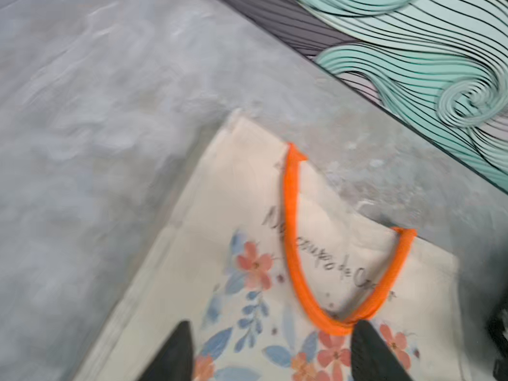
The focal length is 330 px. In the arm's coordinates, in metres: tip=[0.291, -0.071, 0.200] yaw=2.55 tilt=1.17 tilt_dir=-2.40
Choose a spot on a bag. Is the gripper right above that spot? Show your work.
Bag: at (274, 378)
Spot straight below the gripper: (145, 373)
Error right in the image ≈ 0.093 m
Error up in the image ≈ -0.002 m
Image right, in the arm's axes = (cos(yaw), sin(yaw)) = (cos(2.55), sin(2.55)) = (-0.830, 0.558)
Image up, in the arm's axes = (-sin(yaw), cos(yaw)) = (-0.558, -0.830)
Move = error right * image right + error up * image up = 0.093 * (-0.830, 0.558) + (-0.002) * (-0.558, -0.830) = (-0.076, 0.054) m
Goal = tip + move = (0.291, -0.071) + (-0.076, 0.054) = (0.215, -0.017) m
Length of the move = sqrt((-0.076)^2 + 0.054^2) = 0.093 m
Lined up (within 0.02 m)? 0.093 >= 0.02, so no
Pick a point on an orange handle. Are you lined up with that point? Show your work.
Orange handle: at (338, 328)
Spot straight below the gripper: (145, 373)
Error right in the image ≈ 0.157 m
Error up in the image ≈ 0.034 m
Image right, in the arm's axes = (cos(yaw), sin(yaw)) = (cos(2.55), sin(2.55)) = (-0.830, 0.558)
Image up, in the arm's axes = (-sin(yaw), cos(yaw)) = (-0.558, -0.830)
Move = error right * image right + error up * image up = 0.157 * (-0.830, 0.558) + 0.034 * (-0.558, -0.830) = (-0.149, 0.059) m
Goal = tip + move = (0.291, -0.071) + (-0.149, 0.059) = (0.142, -0.012) m
Length of the move = sqrt((-0.149)^2 + 0.059^2) = 0.160 m
Lined up (within 0.02 m)? 0.160 >= 0.02, so no
